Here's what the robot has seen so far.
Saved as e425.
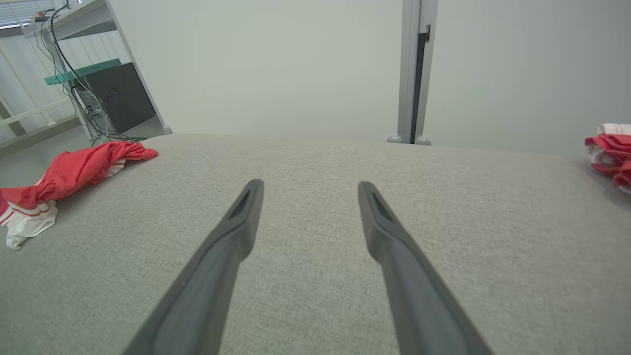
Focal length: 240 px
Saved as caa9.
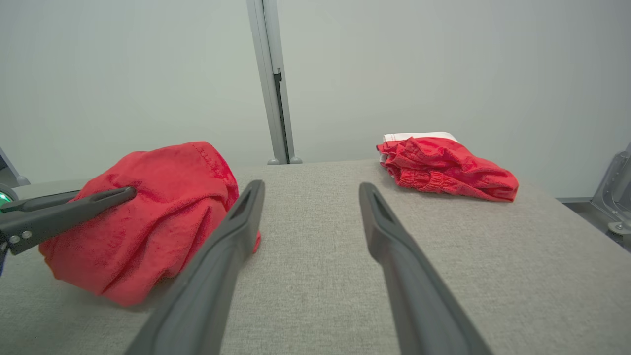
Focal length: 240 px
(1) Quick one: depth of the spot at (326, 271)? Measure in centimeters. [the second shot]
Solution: 22.0 cm
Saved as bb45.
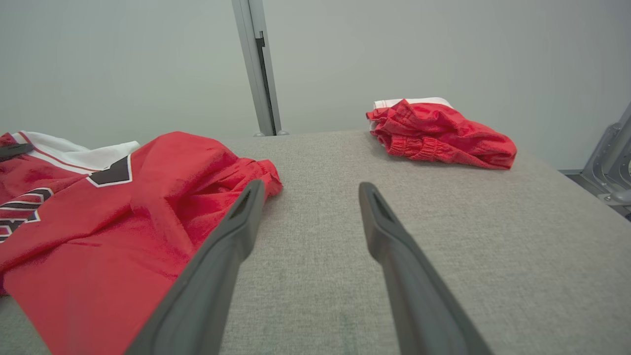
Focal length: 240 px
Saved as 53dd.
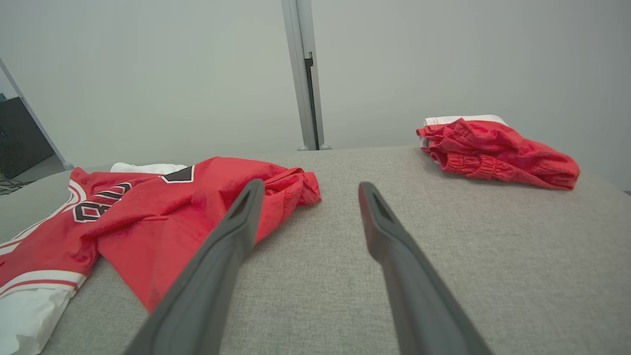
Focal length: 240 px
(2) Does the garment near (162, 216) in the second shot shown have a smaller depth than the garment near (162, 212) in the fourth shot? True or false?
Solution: True
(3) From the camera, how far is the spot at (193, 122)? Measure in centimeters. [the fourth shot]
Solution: 73.5 cm
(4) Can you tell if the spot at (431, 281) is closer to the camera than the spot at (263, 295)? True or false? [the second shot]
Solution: True
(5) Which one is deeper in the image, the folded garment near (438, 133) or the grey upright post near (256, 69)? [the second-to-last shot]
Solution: The grey upright post
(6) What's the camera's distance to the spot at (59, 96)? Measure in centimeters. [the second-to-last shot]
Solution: 63.9 cm
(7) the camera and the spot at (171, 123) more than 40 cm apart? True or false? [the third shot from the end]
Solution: True
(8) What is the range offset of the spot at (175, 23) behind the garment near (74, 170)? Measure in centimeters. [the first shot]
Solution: 39.0 cm
